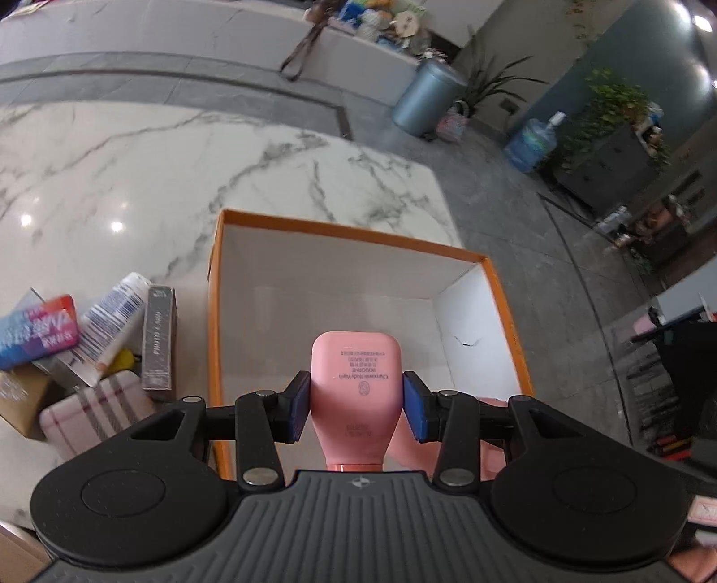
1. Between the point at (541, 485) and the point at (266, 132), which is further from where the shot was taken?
The point at (266, 132) is the farther one.
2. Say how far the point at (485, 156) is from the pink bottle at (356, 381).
approx 90.0 inches
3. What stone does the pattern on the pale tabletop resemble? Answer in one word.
Marble
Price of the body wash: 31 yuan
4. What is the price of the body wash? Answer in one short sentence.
The body wash costs 31 yuan.
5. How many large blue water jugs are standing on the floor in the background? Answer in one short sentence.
There is one large blue water jug on the floor.
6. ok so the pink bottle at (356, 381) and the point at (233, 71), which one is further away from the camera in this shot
Looks like the point at (233, 71).
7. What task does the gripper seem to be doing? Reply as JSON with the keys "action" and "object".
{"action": "moving into or out of an open box", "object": "pink bottle"}
